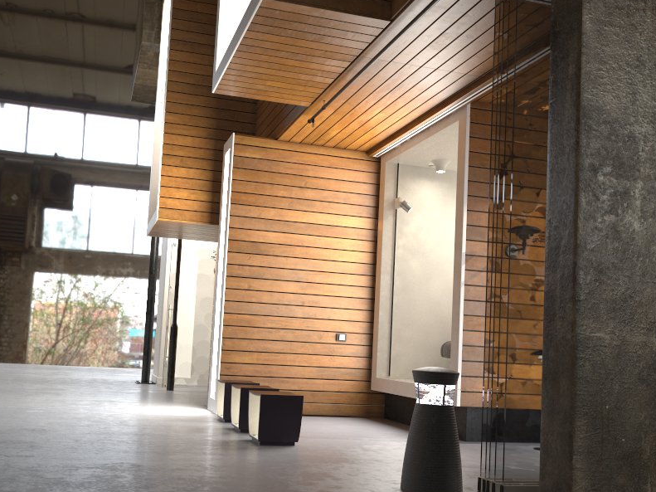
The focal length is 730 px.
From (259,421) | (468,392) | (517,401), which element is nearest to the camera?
(517,401)

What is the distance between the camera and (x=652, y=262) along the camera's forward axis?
7.04ft

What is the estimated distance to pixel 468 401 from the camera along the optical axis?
6.44 metres

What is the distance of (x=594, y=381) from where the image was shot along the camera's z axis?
2.04 meters

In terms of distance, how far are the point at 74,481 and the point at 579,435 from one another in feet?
9.08

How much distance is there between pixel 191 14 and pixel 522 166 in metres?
6.56

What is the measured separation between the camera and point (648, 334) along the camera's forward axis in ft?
6.93

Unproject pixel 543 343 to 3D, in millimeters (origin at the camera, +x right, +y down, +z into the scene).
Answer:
(630, 285, 2169)

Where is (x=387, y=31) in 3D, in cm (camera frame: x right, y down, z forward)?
(43, -154, 540)

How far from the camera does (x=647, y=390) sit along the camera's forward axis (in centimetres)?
209

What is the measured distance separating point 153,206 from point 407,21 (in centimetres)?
607

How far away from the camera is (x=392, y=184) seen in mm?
8502

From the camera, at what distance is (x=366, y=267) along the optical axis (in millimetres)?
8477

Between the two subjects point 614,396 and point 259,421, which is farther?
point 259,421

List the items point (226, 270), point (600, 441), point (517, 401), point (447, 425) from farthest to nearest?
point (226, 270) > point (447, 425) > point (517, 401) > point (600, 441)

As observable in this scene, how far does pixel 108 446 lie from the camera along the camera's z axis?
5.02 meters

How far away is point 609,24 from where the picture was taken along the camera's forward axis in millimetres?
2189

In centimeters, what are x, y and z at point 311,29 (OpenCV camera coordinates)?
(-12, -157, 542)

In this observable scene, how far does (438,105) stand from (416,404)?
357 centimetres

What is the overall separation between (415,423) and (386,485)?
409 millimetres

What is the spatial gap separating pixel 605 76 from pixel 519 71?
77.4 inches

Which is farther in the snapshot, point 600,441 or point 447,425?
point 447,425

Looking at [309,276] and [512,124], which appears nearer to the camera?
[512,124]
